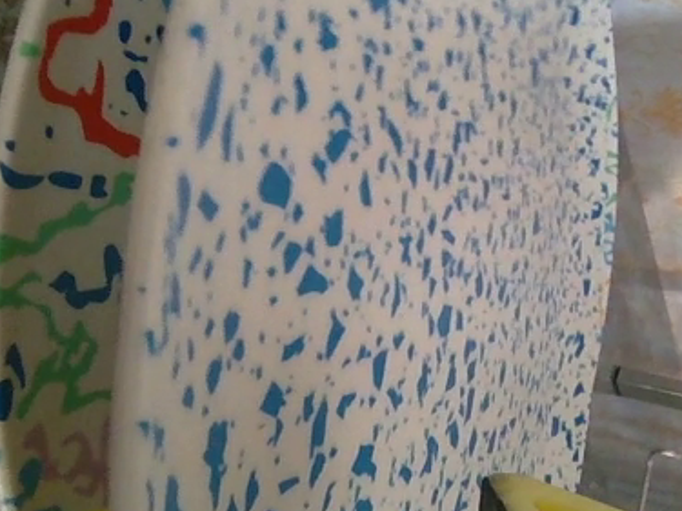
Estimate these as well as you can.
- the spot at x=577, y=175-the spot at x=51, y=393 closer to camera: spot at x=51, y=393
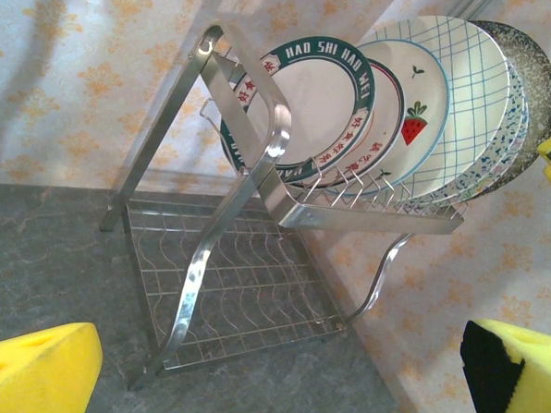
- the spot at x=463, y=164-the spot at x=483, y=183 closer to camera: spot at x=463, y=164
